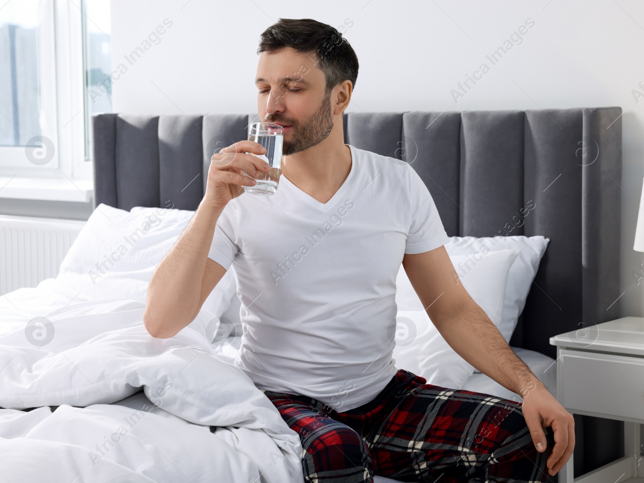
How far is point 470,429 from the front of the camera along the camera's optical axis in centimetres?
119

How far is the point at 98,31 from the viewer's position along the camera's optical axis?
3.21 metres

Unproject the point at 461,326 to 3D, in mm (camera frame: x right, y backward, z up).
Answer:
(272, -1370, -165)

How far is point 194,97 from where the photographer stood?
8.92ft

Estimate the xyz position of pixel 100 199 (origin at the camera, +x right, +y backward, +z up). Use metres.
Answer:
(-0.89, -2.79, 0.17)

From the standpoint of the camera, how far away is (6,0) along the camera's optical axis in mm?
3403

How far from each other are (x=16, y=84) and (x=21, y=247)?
922 mm

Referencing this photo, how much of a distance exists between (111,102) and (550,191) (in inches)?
81.8

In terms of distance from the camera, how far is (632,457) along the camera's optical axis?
78.2 inches

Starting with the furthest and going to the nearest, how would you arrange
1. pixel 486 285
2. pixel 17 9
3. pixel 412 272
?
pixel 17 9, pixel 486 285, pixel 412 272

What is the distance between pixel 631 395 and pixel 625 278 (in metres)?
0.45

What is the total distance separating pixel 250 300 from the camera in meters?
1.34

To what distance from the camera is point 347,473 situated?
1048 mm

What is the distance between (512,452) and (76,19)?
2.91 meters

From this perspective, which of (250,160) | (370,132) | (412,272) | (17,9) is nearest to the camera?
(250,160)

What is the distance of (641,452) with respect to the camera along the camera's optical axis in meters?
1.99

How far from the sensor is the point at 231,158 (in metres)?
1.15

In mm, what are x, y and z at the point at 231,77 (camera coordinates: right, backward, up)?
(-339, -2624, 616)

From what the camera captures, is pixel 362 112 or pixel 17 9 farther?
pixel 17 9

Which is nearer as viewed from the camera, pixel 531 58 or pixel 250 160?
pixel 250 160

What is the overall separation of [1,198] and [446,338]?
2.61m

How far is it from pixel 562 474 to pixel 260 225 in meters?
0.96

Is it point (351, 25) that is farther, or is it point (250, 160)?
point (351, 25)
